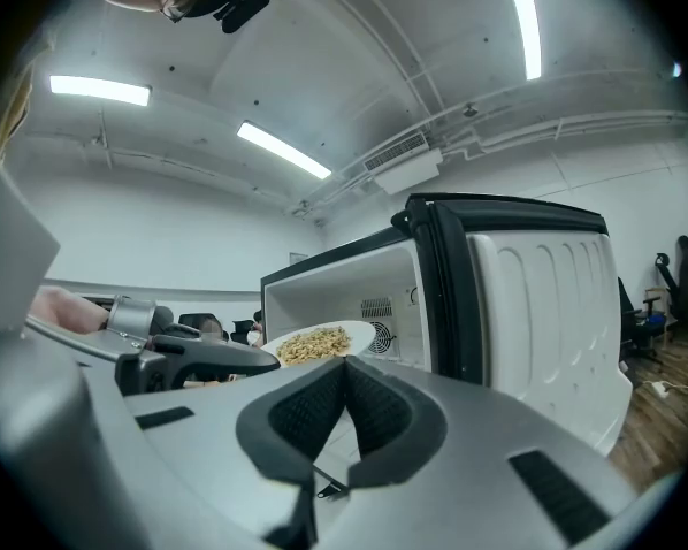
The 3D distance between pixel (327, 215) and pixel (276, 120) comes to 7 ft.
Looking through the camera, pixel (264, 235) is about 9 ft away.
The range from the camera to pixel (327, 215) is 12 ft.
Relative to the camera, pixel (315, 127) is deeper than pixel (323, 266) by 5 ft.
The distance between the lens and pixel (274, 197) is 8 ft.
